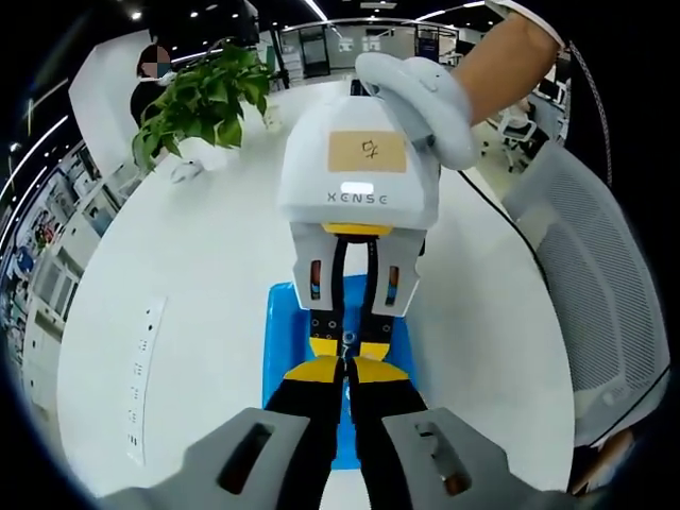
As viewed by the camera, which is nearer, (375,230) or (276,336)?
(375,230)

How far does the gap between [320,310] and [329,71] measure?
658.2cm

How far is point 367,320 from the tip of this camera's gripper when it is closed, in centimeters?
3.6

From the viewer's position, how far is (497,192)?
147.1 centimetres

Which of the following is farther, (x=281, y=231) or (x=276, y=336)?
(x=281, y=231)

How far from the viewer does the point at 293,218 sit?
0.08m

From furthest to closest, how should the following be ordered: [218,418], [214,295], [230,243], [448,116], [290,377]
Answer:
1. [230,243]
2. [214,295]
3. [218,418]
4. [290,377]
5. [448,116]

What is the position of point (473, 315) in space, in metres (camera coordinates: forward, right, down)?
(0.219, 0.146, 0.068)

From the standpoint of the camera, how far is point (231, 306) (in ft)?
0.84

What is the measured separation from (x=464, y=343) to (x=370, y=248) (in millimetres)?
158

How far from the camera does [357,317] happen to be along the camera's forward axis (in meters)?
0.23

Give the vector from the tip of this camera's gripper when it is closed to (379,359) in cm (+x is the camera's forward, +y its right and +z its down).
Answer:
(3.2, 2.1, 1.6)

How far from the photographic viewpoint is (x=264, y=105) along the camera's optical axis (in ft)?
1.50

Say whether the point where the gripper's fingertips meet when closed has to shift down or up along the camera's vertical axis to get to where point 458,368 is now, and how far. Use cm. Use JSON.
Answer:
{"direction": "down", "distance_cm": 5.6}

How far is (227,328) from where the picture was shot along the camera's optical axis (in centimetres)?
23.8

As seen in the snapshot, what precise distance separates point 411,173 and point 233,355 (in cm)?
25.4

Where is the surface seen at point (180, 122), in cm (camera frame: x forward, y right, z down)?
(32.1, -35.5, -28.6)

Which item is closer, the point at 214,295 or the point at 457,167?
the point at 457,167

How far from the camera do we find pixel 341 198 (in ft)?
0.23

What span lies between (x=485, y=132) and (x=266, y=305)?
328.0 centimetres

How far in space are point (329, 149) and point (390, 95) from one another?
0.04 metres

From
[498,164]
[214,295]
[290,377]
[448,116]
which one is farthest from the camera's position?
[498,164]

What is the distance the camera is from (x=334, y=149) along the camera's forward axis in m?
0.07

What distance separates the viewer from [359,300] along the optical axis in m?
0.23

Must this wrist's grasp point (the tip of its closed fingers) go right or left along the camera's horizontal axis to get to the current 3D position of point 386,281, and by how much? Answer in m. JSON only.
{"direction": "right", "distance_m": 0.023}

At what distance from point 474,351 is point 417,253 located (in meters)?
0.15

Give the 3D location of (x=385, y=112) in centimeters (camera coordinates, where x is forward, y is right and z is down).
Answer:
(6.7, 1.4, -5.1)
